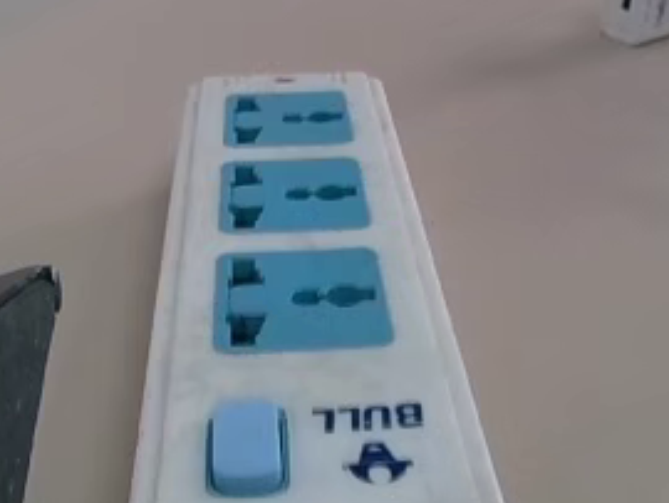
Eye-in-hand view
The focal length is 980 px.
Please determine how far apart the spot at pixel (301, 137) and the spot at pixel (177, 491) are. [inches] ~4.6in
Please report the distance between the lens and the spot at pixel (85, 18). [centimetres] ~42.0cm
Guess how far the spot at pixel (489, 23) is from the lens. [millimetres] ~409mm
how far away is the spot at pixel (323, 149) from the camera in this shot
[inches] ~9.3in
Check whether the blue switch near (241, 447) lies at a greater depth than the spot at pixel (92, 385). no
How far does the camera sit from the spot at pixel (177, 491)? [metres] ~0.145m
